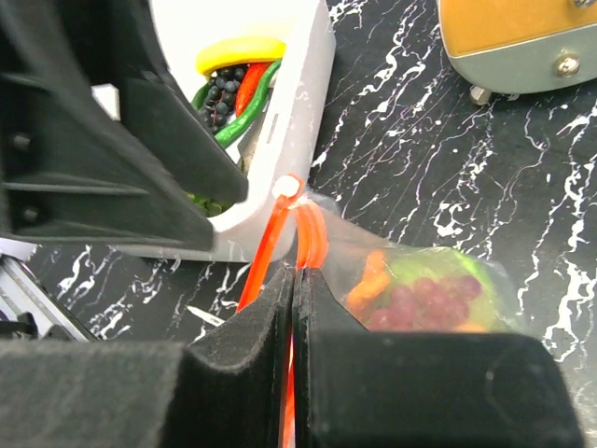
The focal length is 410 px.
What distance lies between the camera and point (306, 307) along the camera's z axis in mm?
100

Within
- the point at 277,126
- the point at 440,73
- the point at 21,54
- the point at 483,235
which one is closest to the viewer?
the point at 21,54

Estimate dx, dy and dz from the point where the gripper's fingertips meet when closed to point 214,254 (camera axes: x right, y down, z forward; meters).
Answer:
(-0.095, 0.016, 0.321)

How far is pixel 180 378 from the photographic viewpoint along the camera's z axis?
0.136 ft

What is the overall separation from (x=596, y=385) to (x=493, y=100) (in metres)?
0.32

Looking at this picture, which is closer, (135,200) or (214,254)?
(135,200)

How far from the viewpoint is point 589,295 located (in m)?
0.34

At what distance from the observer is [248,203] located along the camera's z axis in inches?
13.79

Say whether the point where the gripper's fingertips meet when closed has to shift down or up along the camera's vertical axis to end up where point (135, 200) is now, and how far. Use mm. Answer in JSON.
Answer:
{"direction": "up", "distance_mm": 29}

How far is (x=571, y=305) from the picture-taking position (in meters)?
0.35

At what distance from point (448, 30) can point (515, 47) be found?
0.07 m

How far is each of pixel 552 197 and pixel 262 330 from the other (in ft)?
1.34

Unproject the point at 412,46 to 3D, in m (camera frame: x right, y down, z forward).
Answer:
(0.161, -0.250, 0.562)

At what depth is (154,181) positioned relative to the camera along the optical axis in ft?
0.55

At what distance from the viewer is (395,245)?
1.429 feet

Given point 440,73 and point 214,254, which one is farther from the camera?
point 440,73

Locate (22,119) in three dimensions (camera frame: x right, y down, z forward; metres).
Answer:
(-0.105, -0.040, 0.158)

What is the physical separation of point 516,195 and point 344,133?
22.7 centimetres

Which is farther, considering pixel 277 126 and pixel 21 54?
pixel 277 126

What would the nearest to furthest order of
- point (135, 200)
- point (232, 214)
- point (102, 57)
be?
point (135, 200) < point (102, 57) < point (232, 214)

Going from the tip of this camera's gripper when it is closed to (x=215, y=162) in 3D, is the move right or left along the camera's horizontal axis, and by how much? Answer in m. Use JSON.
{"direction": "left", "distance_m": 0.044}

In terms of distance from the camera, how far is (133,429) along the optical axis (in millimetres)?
33

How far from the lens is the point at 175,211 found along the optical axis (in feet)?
0.57

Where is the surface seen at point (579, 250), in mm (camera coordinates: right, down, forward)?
(263, 25, 363)

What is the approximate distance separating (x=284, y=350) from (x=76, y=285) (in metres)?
0.58

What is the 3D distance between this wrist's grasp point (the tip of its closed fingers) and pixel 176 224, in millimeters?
60

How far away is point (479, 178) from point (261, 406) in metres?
0.42
